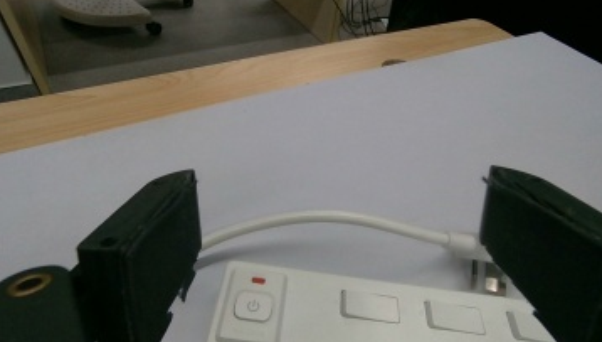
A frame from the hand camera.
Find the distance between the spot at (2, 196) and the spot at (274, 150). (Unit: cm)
18.5 centimetres
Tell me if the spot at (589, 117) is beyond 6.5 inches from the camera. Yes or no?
yes
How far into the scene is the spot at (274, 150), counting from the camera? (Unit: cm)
29.2 centimetres
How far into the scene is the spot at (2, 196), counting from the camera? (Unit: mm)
237 millimetres
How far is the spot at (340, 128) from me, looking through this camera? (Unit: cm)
31.9 centimetres
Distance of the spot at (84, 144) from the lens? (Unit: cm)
27.6 centimetres
